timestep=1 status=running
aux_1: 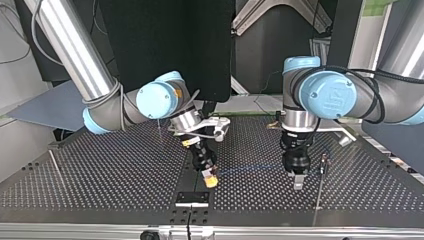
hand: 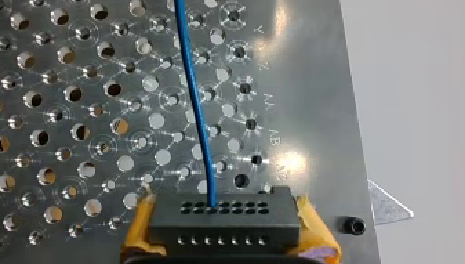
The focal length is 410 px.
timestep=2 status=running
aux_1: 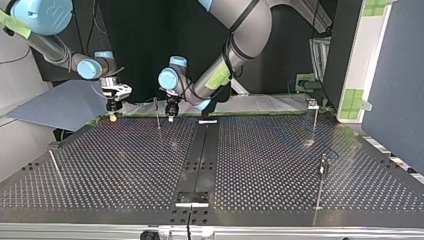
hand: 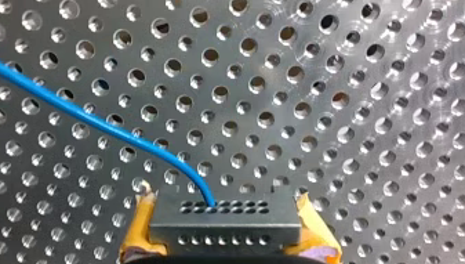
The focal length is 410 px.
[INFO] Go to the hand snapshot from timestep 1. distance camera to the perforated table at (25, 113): 0.21 meters.
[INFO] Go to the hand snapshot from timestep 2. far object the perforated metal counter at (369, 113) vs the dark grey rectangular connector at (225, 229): The perforated metal counter.
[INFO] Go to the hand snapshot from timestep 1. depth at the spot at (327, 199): 0.23 meters.
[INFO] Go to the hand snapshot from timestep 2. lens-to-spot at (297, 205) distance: 0.13 meters.
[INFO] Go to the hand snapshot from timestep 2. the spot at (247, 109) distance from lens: 0.23 meters.
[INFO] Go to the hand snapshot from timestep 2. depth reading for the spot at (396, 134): 0.23 meters.
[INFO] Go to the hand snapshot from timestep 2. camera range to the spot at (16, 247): 0.26 meters.
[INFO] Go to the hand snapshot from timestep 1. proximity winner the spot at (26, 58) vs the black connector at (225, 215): The black connector at (225, 215).
